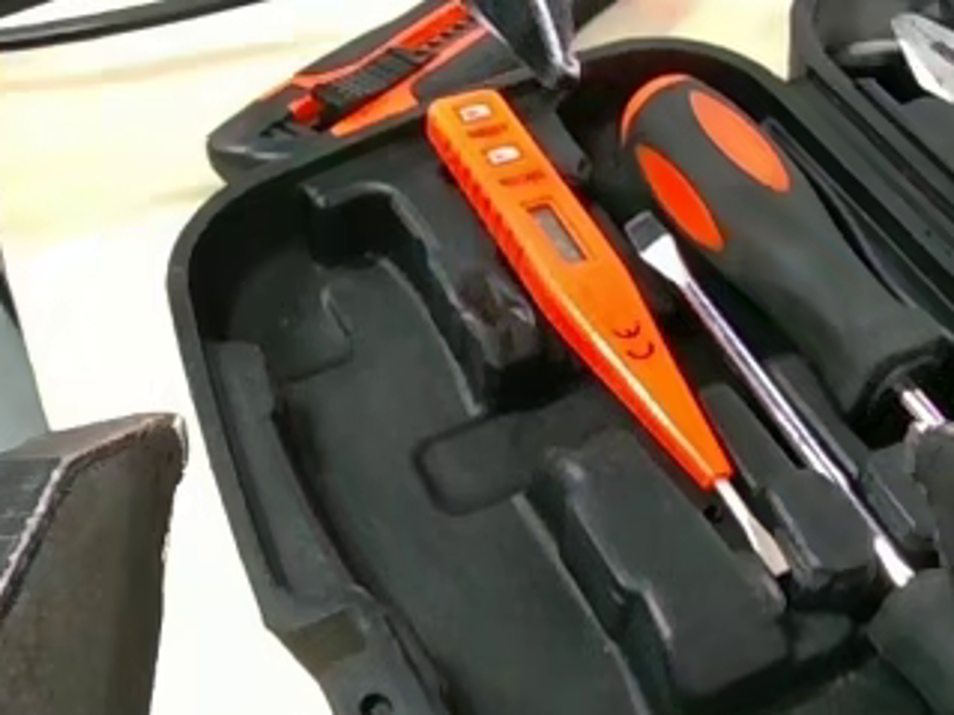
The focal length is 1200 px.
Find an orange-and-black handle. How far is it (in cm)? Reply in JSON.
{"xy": [773, 246], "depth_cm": 23.2}
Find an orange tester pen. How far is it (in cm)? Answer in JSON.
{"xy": [557, 246], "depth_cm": 23.1}
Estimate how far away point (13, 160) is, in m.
0.301
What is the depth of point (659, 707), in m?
0.196
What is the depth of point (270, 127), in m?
0.283
